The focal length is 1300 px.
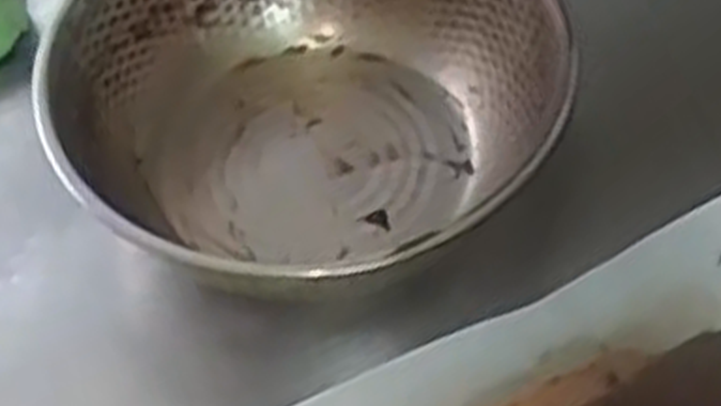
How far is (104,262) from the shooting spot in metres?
0.656

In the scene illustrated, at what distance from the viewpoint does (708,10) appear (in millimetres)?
945

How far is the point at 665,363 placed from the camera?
22.01 inches

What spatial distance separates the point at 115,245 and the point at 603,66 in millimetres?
441

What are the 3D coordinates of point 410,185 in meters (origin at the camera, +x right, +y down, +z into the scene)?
(0.026, -0.009, 0.683)

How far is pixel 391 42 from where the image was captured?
2.439 feet

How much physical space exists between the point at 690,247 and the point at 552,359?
8.5cm

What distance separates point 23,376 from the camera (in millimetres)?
625

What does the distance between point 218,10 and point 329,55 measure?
68 millimetres

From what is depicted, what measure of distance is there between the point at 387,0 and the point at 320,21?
42 millimetres

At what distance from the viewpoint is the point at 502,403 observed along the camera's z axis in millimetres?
588

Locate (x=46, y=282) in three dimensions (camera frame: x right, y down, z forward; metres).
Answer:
(-0.160, 0.041, 0.654)

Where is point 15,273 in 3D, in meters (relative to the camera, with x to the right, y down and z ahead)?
(-0.176, 0.036, 0.658)

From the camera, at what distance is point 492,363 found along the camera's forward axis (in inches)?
23.13

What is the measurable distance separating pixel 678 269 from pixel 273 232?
203mm

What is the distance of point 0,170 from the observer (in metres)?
0.697

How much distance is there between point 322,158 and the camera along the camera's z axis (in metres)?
0.689

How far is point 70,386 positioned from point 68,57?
168mm
